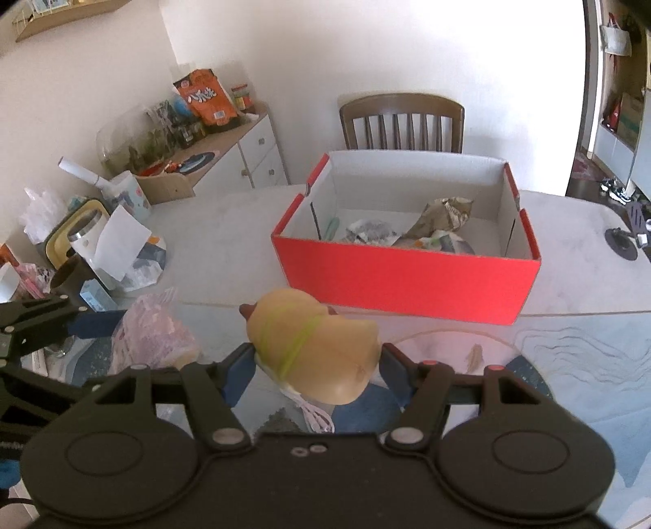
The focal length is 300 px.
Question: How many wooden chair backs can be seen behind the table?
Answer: One

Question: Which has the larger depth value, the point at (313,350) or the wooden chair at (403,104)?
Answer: The wooden chair sits farther back.

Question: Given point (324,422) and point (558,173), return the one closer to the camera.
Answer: Point (324,422) is the nearer one.

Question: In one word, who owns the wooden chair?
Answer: Unknown

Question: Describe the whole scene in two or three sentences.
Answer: A black gripper reaches over a cluttered table with a patterned cover, where a rounded yellowish-tan object with a white cord lies between its jaws. Behind it is an open red and white box holding crumpled packaging, with assorted household items piled on the left. A wooden chair stands against the pale wall at the back.

